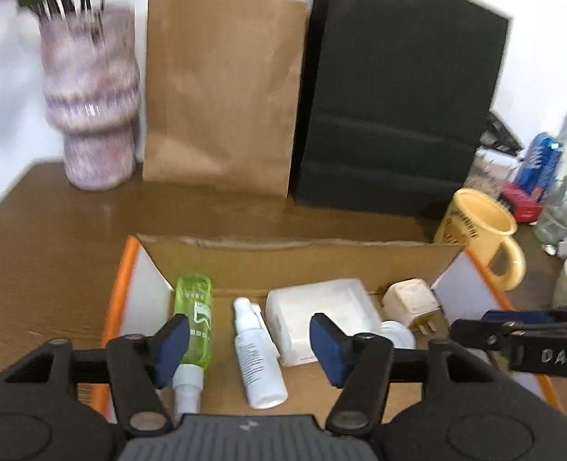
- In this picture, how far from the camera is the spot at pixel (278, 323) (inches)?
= 10.6
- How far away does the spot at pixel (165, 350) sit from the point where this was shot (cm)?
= 10.2
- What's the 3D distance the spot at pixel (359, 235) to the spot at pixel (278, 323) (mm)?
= 211
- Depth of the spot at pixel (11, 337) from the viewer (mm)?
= 232
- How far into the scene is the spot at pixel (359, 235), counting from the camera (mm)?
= 441
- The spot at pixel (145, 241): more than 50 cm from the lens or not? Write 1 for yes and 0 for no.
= 0
